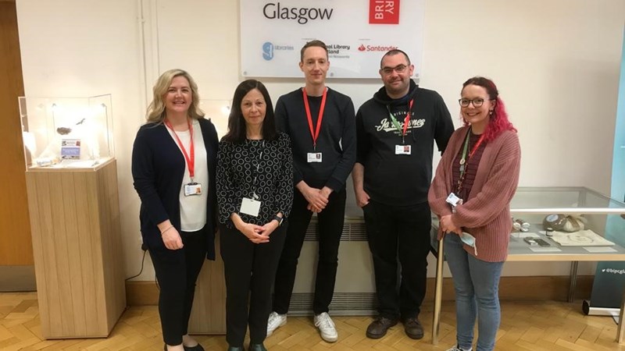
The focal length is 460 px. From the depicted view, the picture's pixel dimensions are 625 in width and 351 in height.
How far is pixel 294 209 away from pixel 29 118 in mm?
1551

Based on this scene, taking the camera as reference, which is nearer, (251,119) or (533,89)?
(251,119)

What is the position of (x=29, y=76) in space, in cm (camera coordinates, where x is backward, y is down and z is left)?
(-279, -61, 173)

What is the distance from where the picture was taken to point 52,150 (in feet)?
8.41

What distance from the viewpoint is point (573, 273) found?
10.5 feet

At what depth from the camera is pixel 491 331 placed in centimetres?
220

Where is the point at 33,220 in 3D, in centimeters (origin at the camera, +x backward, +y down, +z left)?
(-250, 25, 152)

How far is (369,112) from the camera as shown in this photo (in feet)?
8.47

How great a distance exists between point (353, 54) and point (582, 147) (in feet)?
5.56

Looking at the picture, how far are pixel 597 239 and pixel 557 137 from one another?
30.3 inches

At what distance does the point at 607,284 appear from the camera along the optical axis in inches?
118

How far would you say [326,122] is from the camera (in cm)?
246

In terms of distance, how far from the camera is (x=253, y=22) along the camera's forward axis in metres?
2.81

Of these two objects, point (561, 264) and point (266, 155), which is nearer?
point (266, 155)

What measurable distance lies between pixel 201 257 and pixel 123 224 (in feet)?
3.09

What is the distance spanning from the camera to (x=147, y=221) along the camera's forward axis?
216 cm

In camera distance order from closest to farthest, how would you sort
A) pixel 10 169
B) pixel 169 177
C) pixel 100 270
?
1. pixel 169 177
2. pixel 100 270
3. pixel 10 169

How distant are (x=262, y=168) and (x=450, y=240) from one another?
3.26ft

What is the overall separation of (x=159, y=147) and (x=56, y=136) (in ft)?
2.95

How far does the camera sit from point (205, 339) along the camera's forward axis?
272 cm

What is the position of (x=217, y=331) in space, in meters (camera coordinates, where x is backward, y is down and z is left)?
(-2.75, 0.94, 0.57)

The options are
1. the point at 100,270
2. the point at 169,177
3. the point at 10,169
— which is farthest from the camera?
the point at 10,169

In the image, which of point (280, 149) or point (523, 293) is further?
point (523, 293)
